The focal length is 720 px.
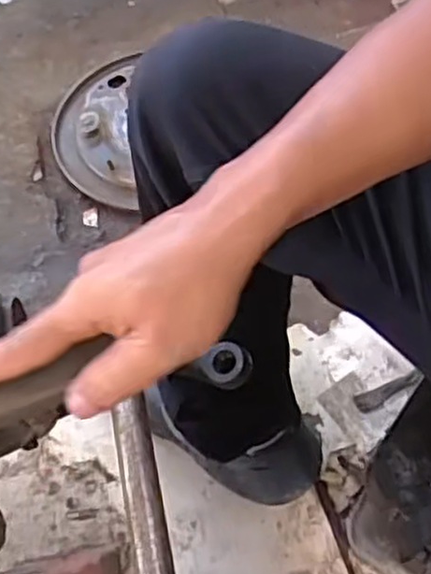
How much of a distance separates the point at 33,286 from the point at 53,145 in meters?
0.216

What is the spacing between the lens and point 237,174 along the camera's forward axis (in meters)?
0.358

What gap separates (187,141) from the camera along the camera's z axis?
0.460m

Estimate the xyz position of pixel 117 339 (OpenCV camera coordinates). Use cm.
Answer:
(-4.7, 2.4, 35.4)

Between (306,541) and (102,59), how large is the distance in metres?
0.718

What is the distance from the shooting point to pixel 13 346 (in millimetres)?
359

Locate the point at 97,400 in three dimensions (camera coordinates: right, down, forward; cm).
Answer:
(-5.6, 5.3, 35.5)

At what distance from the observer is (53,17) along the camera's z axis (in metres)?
1.122

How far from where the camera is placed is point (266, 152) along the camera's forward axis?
357mm

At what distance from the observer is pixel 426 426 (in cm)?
57.4

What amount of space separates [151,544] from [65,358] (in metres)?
0.125

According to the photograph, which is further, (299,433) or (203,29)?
(299,433)

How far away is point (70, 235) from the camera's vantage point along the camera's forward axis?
36.21 inches

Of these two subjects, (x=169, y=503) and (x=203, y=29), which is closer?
(x=203, y=29)

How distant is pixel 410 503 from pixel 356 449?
9.35 inches

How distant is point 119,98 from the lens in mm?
996

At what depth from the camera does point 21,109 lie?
103.0 cm

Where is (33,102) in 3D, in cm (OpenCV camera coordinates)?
(-26.4, -27.0, 103.3)

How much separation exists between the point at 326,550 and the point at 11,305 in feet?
1.347

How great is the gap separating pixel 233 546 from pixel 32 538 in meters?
0.201
